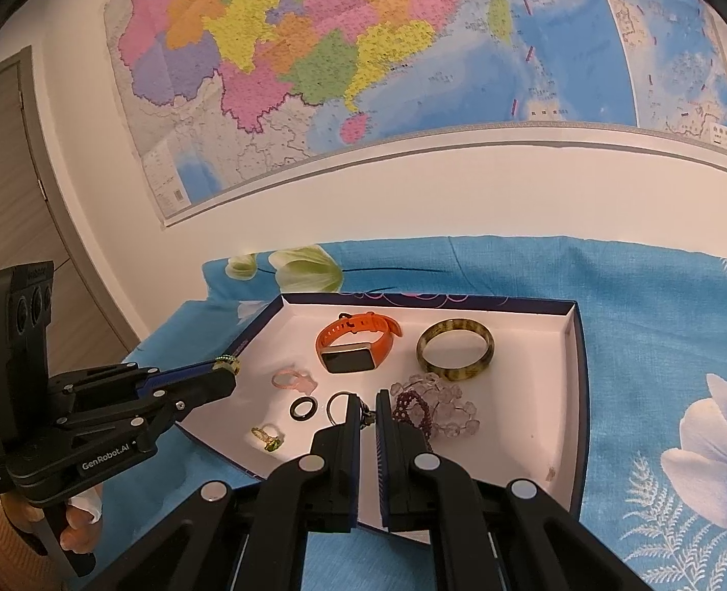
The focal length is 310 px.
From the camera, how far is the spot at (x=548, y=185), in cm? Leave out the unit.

24.0

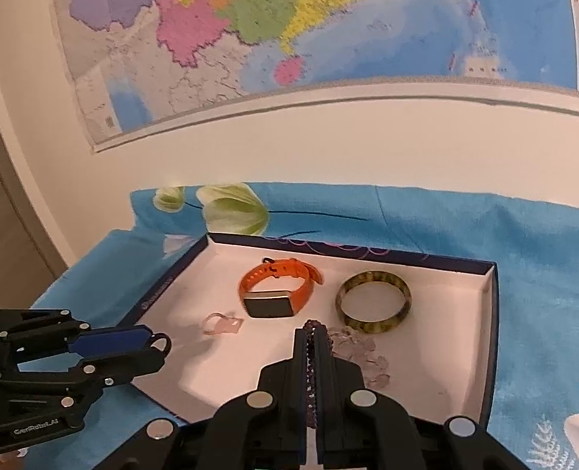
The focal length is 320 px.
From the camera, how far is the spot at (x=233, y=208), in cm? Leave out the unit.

42.3

